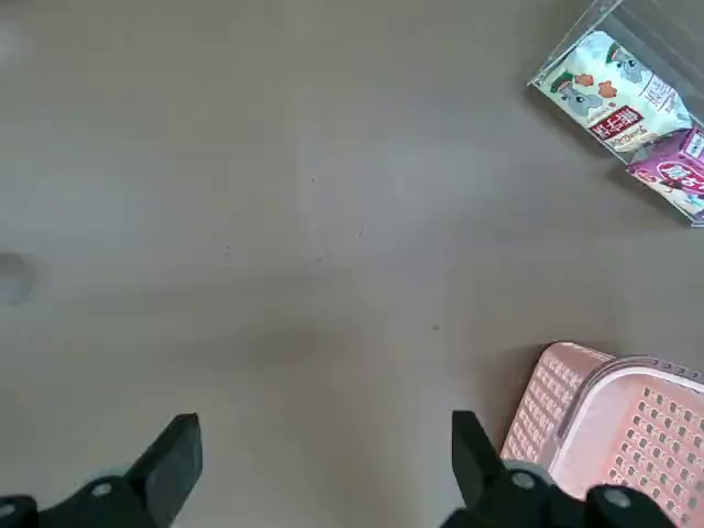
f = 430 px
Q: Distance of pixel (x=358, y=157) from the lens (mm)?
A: 599 mm
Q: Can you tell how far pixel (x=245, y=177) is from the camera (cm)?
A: 60.3 cm
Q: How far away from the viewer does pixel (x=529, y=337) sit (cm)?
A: 62.8 cm
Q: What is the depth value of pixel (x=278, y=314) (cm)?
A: 62.5 cm
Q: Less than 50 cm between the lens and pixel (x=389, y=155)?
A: no
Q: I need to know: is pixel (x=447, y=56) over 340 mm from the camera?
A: yes
